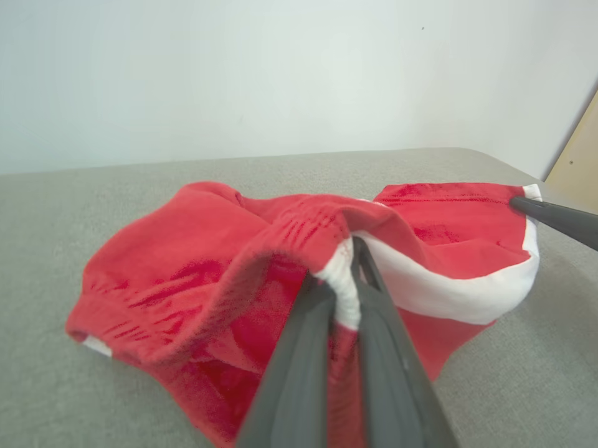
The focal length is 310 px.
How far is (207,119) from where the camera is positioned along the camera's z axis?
558mm

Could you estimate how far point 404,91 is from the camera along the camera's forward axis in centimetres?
69.2

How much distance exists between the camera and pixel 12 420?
0.146m

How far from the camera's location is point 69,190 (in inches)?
12.89

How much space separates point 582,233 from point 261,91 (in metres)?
0.527

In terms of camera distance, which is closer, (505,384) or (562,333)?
(505,384)

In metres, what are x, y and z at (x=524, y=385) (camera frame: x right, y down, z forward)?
(0.167, 0.120, 0.197)

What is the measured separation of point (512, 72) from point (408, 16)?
429 mm

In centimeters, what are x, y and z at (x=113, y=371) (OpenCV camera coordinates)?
(-10.4, 8.3, 17.1)

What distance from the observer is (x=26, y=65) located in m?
0.430

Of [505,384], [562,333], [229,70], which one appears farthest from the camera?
[229,70]

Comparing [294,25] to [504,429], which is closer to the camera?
[504,429]

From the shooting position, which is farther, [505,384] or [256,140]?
[256,140]

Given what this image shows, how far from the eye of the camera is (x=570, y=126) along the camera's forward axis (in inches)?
39.77

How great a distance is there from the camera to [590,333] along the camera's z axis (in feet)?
0.805

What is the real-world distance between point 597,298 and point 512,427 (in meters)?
0.228

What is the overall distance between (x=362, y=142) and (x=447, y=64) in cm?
28.4

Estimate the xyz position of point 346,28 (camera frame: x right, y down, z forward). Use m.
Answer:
(0.090, -0.372, 0.573)

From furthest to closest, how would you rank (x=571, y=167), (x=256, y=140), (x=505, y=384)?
(x=571, y=167)
(x=256, y=140)
(x=505, y=384)

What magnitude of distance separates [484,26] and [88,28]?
0.810m

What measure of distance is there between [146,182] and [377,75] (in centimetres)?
52.6

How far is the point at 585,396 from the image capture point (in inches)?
7.71

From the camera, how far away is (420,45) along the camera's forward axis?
0.650m
